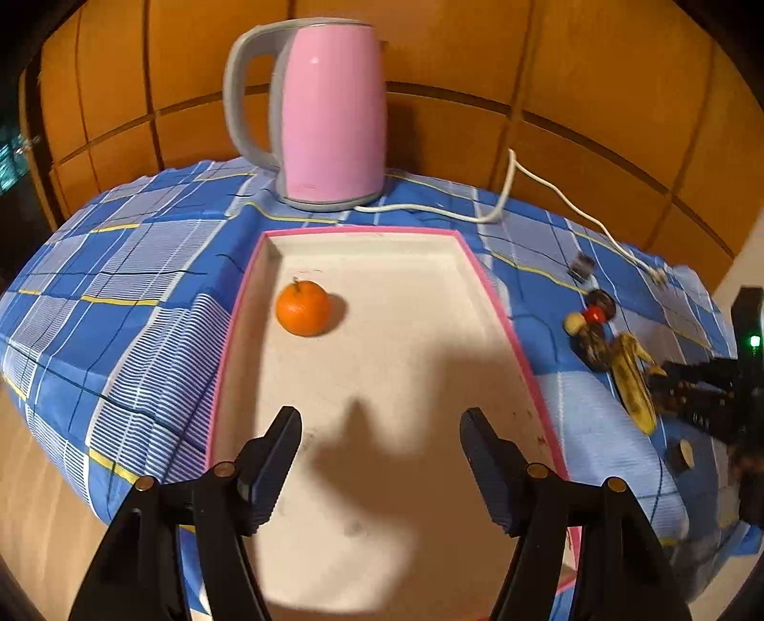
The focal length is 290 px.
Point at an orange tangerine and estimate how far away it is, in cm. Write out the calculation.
Position in the image: (302, 307)
Endpoints: (297, 335), (308, 280)
Size in pixels = sqrt((308 - 297)**2 + (335 - 280)**2) = 56 px
Real size ~ 3.8 cm
Depth = focal length * real size / size in pixels = 290 * 3.8 / 56 = 19.7 cm
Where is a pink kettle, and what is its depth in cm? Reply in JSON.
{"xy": [330, 119], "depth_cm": 24.8}
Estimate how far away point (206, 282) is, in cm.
21.3
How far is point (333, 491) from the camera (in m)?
0.144
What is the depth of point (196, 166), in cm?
46.6
